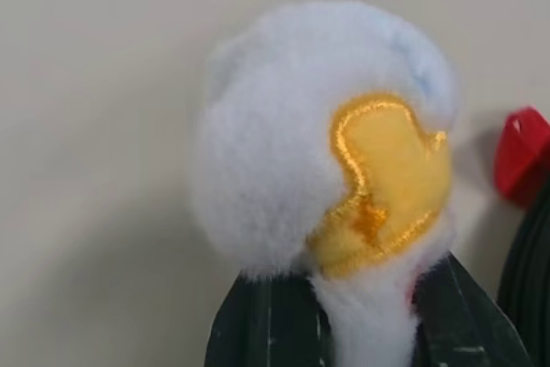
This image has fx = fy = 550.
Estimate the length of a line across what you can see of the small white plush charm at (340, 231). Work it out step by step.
True size ≈ 3.3 cm
Opposite edges: (203, 225), (450, 236)
Size in the image = √((450 - 203)² + (236 - 225)²) = 247 px
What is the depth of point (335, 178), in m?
0.067
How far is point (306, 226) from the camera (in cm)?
6.8
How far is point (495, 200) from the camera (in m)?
0.147
